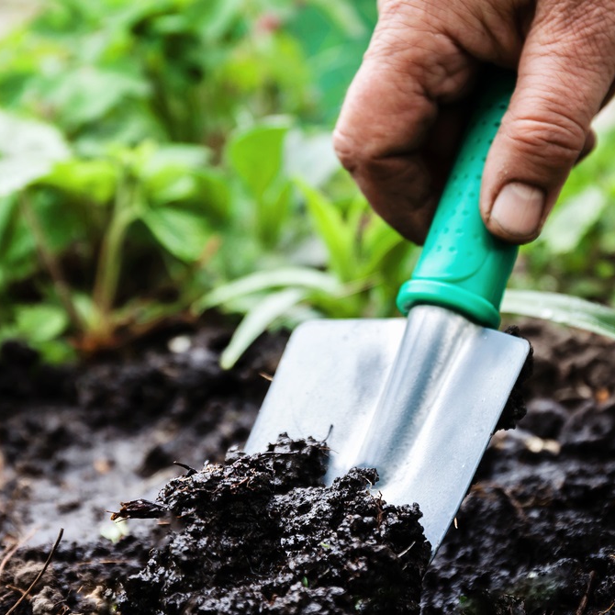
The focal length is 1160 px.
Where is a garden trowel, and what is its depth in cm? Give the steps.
Position in the image: (413, 359)
Edges: (374, 487), (513, 75)
Apparent size = √((513 - 374)² + (487 - 75)²) = 435 px
True size ≈ 13.2 cm
Distance = focal length · true size / apparent size = 1160 · 13.2 / 435 = 35.2 cm
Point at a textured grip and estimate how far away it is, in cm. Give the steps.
Position in the image: (463, 229)
Edges: (452, 309), (493, 73)
Apparent size = √((493 - 452)² + (309 - 73)²) = 240 px
True size ≈ 7.4 cm
Distance = focal length · true size / apparent size = 1160 · 7.4 / 240 = 35.8 cm
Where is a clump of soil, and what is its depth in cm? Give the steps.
Position in the image: (279, 540)
Edges: (117, 514), (425, 540)
Apparent size = √((425 - 117)² + (540 - 514)²) = 309 px
True size ≈ 8.3 cm
Distance = focal length · true size / apparent size = 1160 · 8.3 / 309 = 31.2 cm
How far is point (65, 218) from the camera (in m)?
0.528
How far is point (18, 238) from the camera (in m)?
0.527
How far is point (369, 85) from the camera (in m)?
0.375
